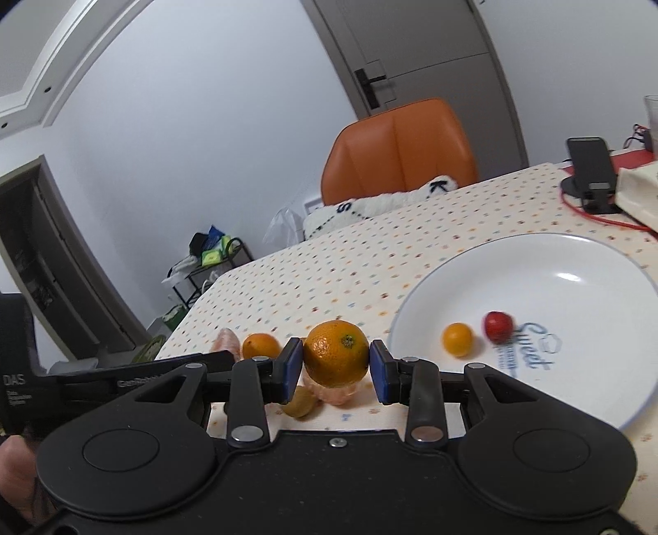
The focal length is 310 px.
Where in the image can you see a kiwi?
(299, 401)

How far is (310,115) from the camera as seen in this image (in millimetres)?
1564

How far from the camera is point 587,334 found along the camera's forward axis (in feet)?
0.54

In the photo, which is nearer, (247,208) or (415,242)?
(415,242)

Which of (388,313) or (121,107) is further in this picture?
(121,107)

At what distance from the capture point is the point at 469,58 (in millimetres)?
1257

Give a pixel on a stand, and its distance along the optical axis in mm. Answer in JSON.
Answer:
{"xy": [590, 164], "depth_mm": 279}

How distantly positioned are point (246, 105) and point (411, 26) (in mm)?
1043

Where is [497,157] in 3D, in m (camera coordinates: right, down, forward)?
(0.921, -0.667, 1.520)

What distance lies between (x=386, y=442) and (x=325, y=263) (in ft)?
1.38

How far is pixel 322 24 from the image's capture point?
125.9 centimetres

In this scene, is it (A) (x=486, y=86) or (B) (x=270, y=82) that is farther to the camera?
(B) (x=270, y=82)

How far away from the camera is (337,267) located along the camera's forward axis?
1.444 ft

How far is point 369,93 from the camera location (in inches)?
57.16

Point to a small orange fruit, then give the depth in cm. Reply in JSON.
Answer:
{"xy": [457, 338], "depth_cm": 20.4}

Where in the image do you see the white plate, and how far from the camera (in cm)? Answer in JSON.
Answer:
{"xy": [535, 268], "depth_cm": 23.1}

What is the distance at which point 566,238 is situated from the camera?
213mm

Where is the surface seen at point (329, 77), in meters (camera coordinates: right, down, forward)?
(-0.050, -1.065, 1.437)

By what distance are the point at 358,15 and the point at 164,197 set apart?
1.75 metres

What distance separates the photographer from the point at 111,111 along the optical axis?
5.211 ft

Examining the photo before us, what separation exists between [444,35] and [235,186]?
154.8cm

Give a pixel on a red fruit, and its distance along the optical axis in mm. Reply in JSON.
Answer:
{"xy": [499, 328], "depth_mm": 196}
